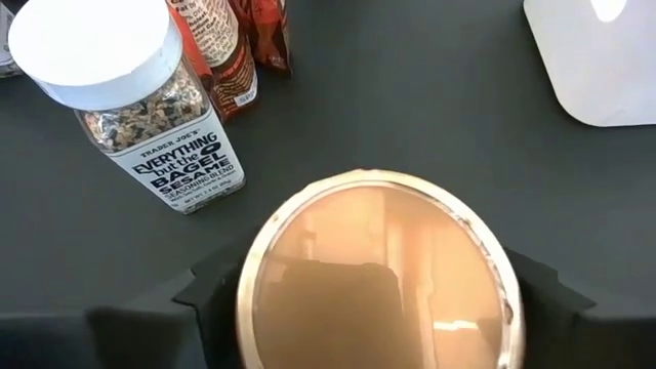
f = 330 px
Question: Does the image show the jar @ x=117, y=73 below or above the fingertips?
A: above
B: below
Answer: A

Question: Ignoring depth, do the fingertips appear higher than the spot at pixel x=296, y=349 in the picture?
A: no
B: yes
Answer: B

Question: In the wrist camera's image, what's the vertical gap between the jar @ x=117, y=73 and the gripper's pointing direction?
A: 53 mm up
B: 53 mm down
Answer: A

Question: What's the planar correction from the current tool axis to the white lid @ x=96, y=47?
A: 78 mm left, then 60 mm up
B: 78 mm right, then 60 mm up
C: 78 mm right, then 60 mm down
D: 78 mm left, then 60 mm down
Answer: A

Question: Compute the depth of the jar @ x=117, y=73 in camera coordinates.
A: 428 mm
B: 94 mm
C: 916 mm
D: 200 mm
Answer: B

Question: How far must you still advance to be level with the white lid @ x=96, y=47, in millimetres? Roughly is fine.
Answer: 8 mm

